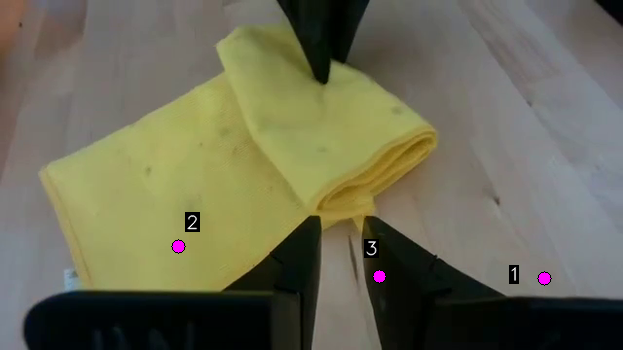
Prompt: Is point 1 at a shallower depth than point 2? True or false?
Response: true

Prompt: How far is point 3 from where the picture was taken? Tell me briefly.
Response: Point 3 sits about 0.084 m away.

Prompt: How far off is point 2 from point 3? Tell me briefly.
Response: Around 0.144 m.

